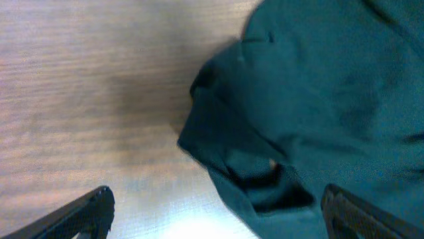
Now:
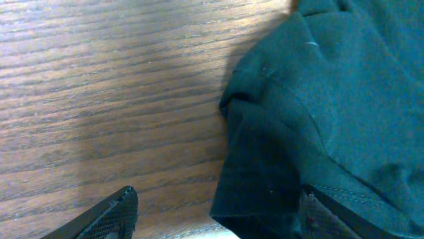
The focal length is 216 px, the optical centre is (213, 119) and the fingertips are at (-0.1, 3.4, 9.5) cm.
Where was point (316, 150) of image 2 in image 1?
[239, 117]
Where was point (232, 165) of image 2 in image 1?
[192, 118]
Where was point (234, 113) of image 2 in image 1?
[196, 94]
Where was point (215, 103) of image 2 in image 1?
[188, 89]
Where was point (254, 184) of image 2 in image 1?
[201, 130]
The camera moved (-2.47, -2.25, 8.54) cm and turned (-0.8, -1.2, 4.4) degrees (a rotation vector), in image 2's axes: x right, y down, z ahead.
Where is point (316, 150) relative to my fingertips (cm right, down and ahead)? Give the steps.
In image 1: (239, 117)
Lens distortion: small
Without the rotation = (239, 117) rotated by (0.8, 1.2, -4.4) degrees = (243, 112)
Disparity in x = 243 - 316 = -73 px
Pixels from centre = 243 - 213 = 30 px
Depth = (focal length · move right - pixels from centre · move ahead) / disparity = (216 · (-2.47) - 30 · 8.54) / (-73) = (-533.52 - 256.2) / (-73) = -789.72 / (-73) = 10.8 cm
Right of the camera = (x - centre x) · depth / focal length = (316 - 213) · 10.8 / 216 = 5.2 cm
Down from the camera = (y - centre y) · depth / focal length = (150 - 119) · 10.8 / 216 = 1.6 cm
From the fingertips = (right, down, depth) - fingertips = (5.2, 1.6, 10.8) - (-0.1, 3.4, 9.5) = (5.3, -1.8, 1.3) cm
Would closing now pinch that exact spot? no
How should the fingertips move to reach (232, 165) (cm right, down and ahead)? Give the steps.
In image 1: (192, 118)
Lens distortion: small
Without the rotation = (192, 118) rotated by (0.8, 1.2, -4.4) degrees = (196, 116)
Disparity in y = 116 - 165 = -49 px
Pixels from centre = 116 - 119 = -3 px
Depth = (focal length · move down - pixels from centre · move ahead) / disparity = (216 · (-2.25) - (-3) · 8.54) / (-49) = (-486 - (-25.62)) / (-49) = -460.38 / (-49) = 9.4 cm
Right of the camera = (x - centre x) · depth / focal length = (232 - 213) · 9.4 / 216 = 0.8 cm
Down from the camera = (y - centre y) · depth / focal length = (165 - 119) · 9.4 / 216 = 2.0 cm
From the fingertips = (right, down, depth) - fingertips = (0.8, 2.0, 9.4) - (-0.1, 3.4, 9.5) = (0.9, -1.4, -0.1) cm
Would closing now pinch that exact spot? maybe
